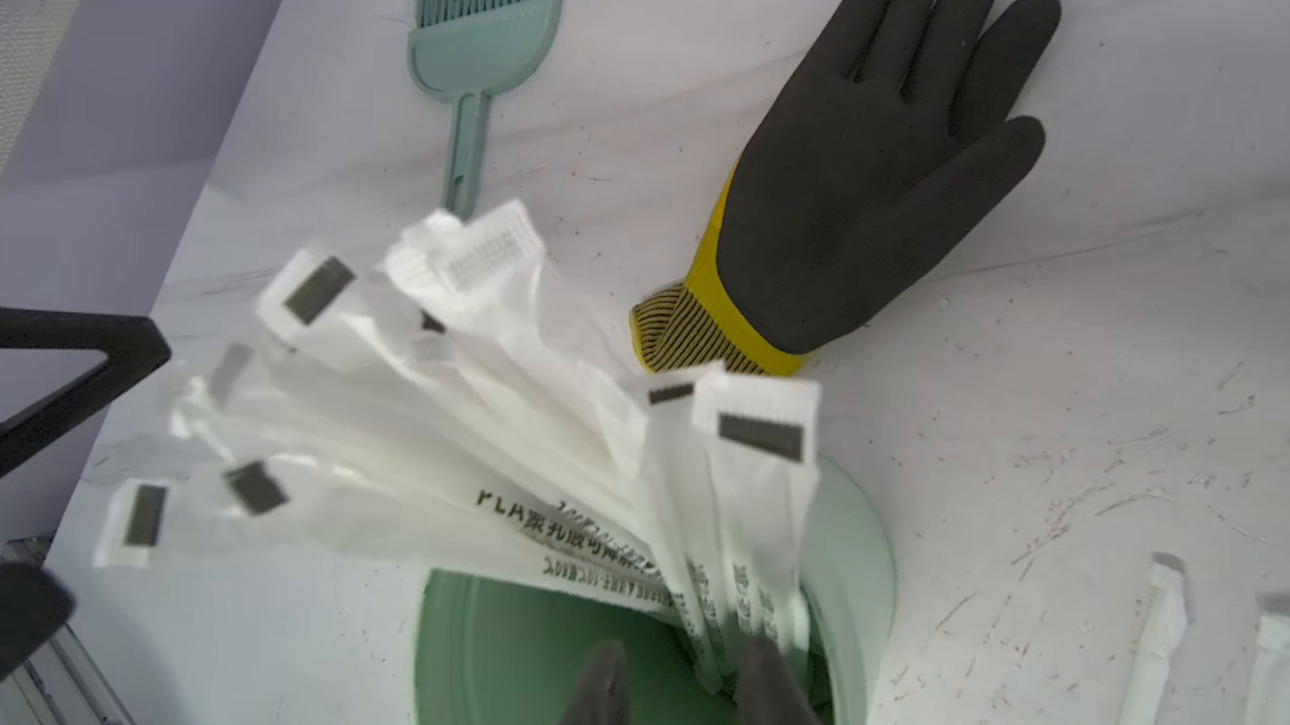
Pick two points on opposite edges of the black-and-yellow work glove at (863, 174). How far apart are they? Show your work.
Actual size ≈ 10.5 cm
Edge pixels: (769, 111), (960, 240)
Size in the image = √((960 - 769)² + (240 - 111)²) = 230 px
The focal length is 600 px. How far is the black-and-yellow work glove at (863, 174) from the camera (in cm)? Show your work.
Depth = focal length · actual size / size in the image = 600 · 10.5 / 230 = 27.4 cm
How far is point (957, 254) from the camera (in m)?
0.263
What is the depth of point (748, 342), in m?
0.279
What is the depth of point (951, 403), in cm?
25.3
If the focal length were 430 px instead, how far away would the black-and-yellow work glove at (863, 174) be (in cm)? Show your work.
Depth = focal length · actual size / size in the image = 430 · 10.5 / 230 = 19.6 cm
